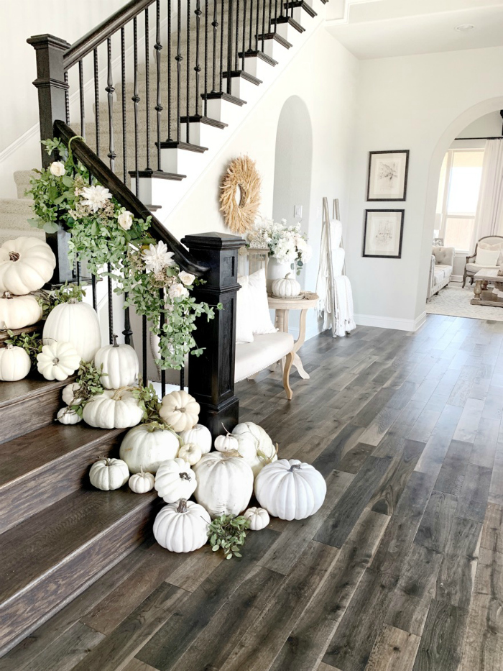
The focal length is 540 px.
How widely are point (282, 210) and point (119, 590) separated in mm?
4481

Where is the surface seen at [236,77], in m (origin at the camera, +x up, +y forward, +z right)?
(1.84, 3.85, -0.10)

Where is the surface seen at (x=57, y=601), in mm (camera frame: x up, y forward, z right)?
(-887, 1803, -646)

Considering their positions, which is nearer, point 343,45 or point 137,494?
point 137,494

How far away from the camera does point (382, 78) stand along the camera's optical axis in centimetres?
634

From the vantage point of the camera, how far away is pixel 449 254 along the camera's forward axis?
427 inches

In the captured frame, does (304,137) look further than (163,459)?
Yes

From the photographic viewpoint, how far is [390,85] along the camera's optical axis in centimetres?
632

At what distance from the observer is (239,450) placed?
103 inches

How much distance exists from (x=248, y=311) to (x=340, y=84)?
362 cm

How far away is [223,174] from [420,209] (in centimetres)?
323

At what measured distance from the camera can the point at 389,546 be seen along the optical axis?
2.26 metres

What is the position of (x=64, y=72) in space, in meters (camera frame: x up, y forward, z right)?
(1.23, 2.53, -0.87)

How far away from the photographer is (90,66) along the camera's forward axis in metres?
4.56

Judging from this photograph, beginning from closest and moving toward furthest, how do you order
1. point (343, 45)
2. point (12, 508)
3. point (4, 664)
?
1. point (4, 664)
2. point (12, 508)
3. point (343, 45)

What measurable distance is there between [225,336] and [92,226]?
80 centimetres

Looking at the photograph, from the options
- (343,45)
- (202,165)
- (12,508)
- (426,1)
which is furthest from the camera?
(343,45)

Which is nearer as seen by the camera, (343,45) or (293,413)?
(293,413)

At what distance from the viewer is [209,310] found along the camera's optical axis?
8.15ft

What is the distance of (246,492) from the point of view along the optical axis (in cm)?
233

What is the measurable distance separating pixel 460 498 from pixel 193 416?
4.50ft

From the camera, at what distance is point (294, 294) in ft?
14.3

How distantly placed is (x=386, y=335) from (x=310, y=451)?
354cm
